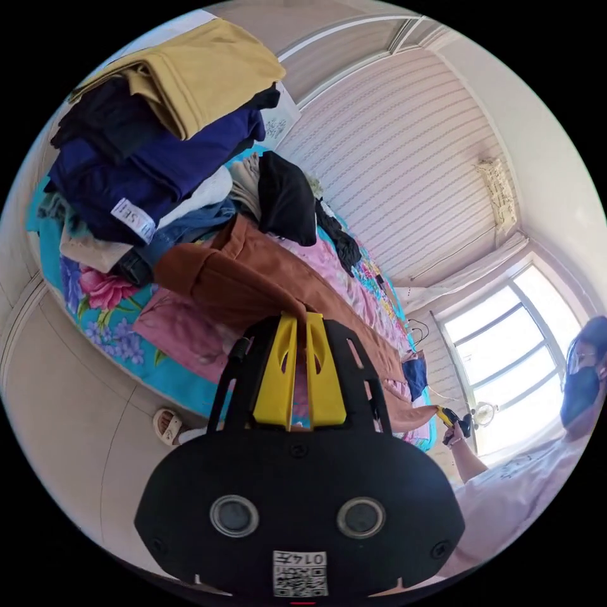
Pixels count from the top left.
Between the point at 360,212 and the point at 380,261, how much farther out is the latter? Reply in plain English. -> The front-to-back separation from the point at 360,212 back to the point at 380,261 is 1.3 feet.
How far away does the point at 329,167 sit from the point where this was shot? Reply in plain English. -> From where the picture was taken, the point at 329,167 is about 5.2 feet away.
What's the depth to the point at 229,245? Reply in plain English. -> The camera sees the point at 229,245 at a depth of 1.1 feet.
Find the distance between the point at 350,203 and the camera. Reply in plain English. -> From the viewpoint of this photo, the point at 350,203 is 6.0 feet away.
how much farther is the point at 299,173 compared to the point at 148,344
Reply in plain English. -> The additional distance from the camera to the point at 299,173, beyond the point at 148,344, is 1.0 feet.
